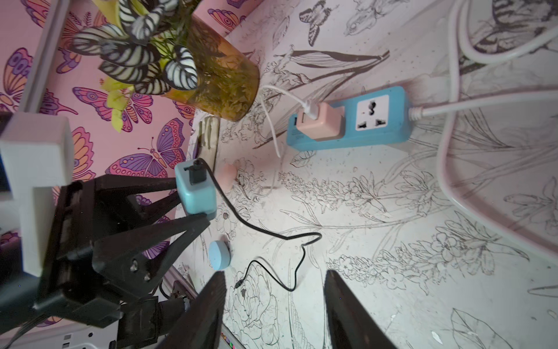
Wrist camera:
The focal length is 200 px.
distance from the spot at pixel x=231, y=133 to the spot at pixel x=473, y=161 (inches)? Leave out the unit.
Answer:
17.3
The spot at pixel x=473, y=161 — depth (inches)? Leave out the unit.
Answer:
7.0
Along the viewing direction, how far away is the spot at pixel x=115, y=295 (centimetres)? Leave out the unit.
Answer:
14.6
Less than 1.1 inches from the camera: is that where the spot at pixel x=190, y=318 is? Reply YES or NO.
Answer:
NO
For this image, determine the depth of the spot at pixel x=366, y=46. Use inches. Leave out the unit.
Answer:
10.8
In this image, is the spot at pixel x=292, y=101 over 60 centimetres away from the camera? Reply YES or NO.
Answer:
NO
